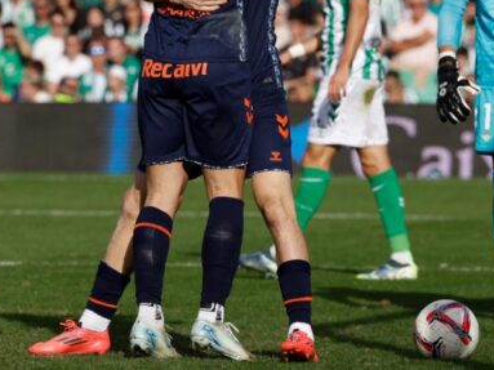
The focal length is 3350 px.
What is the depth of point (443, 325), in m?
14.141
